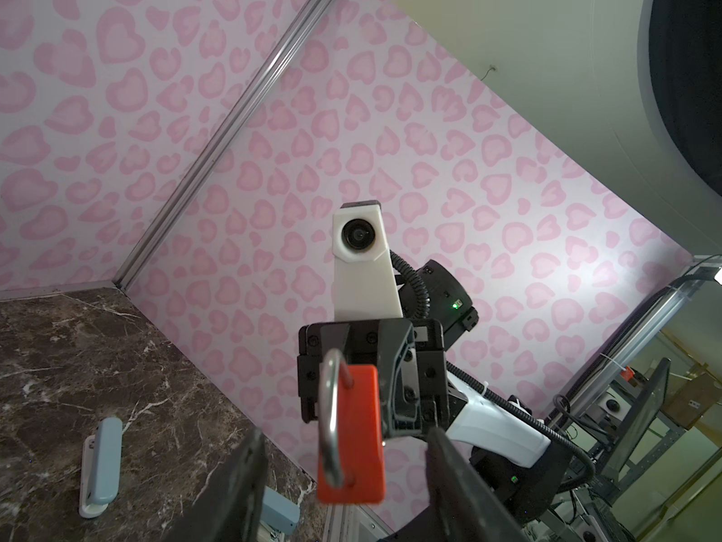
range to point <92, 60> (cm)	41.7
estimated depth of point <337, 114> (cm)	74.5
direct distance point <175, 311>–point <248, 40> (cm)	63.3
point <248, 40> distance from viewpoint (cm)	63.4
